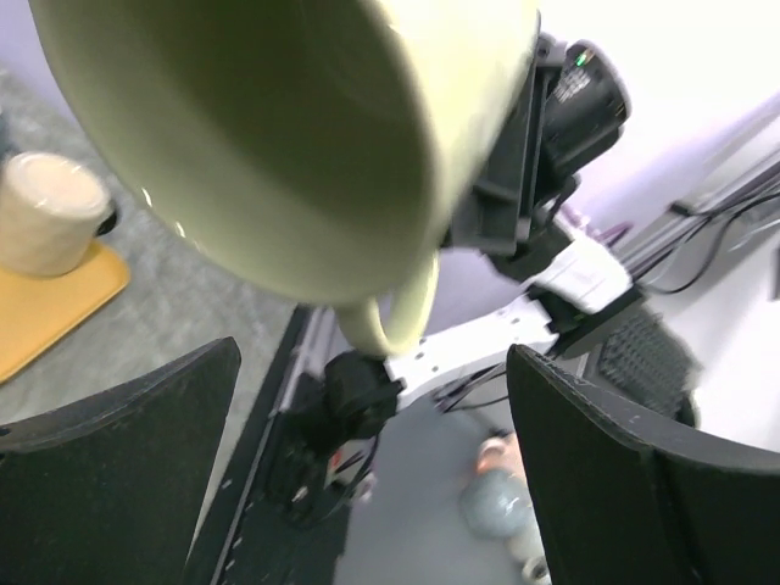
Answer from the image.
Input: If the mug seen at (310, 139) and the white cup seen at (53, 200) exchange spots in this image, where does the white cup sit relative to the mug, left or right?
(A) right
(B) left
Output: (A)
Input: To move the white cup away from the middle of the image, do I slide it left or right?
(A) right
(B) left
Output: (B)
Input: Which side of the yellow tray seen at (42, 310) would you tap to send it toward the middle of the picture, right or left?
(A) right
(B) left
Output: (B)
